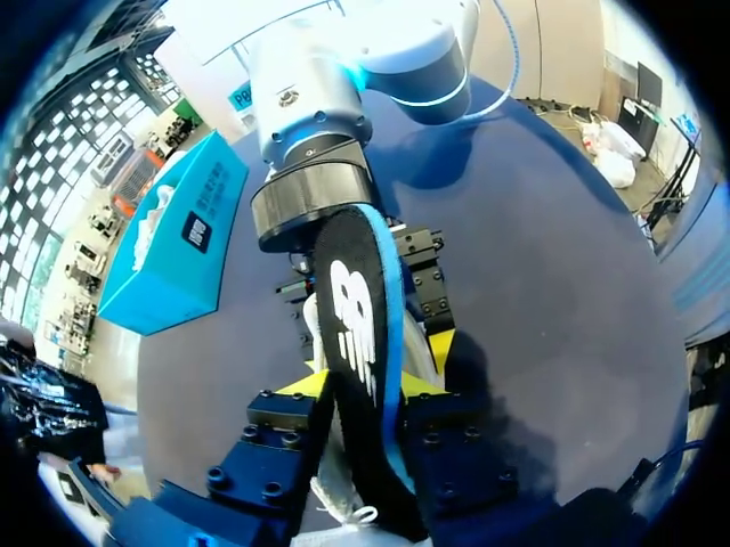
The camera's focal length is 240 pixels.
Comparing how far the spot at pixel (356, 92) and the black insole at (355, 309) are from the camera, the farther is the spot at pixel (356, 92).
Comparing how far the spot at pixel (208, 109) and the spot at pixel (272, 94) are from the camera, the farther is the spot at pixel (208, 109).
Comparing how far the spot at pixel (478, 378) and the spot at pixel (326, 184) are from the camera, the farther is the spot at pixel (478, 378).
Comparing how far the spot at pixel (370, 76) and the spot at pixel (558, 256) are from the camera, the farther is the spot at pixel (558, 256).
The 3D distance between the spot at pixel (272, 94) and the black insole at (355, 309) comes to 7.0 inches.
